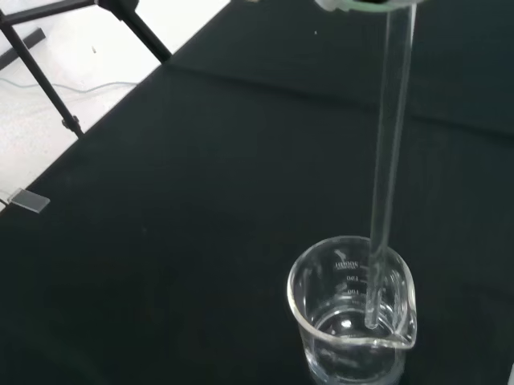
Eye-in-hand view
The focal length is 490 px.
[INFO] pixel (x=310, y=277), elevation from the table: 0.078 m
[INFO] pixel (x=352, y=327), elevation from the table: 0.016 m
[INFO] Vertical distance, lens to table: 0.326 m
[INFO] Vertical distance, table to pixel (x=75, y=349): 0.000 m
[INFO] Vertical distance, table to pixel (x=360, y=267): 0.072 m
